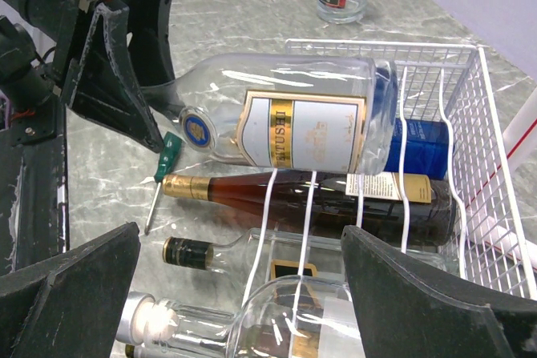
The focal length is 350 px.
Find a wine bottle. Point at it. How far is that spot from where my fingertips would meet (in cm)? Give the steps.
Where the fingertips would meet: at (238, 234), depth ≈ 14.9 cm
Wine bottle: at (281, 111), depth ≈ 23.6 cm
Ahead = object depth - fingertip depth = 23.6 - 14.9 = 8.7 cm
Right of the fingertips ≈ 2.6 cm
Down from the fingertips ≈ -7.2 cm
Straight-line distance = √(ahead² + right² + down²) = √(8.7² + 2.6² + (-7.2)²) = 11.6 cm
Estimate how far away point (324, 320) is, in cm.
19.3
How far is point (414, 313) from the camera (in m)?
0.080
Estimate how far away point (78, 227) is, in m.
0.454
